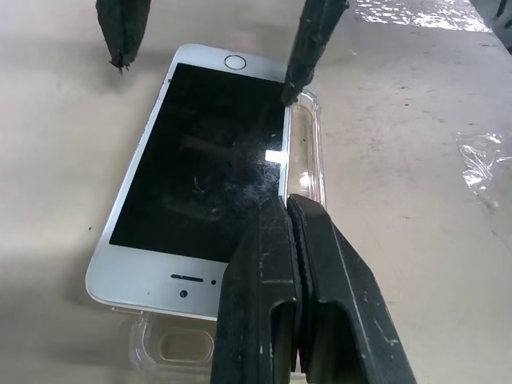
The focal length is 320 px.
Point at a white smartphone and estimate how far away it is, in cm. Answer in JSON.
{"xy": [210, 159], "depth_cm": 12.3}
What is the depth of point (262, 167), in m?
0.122
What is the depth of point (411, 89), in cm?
17.3
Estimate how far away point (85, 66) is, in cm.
15.8
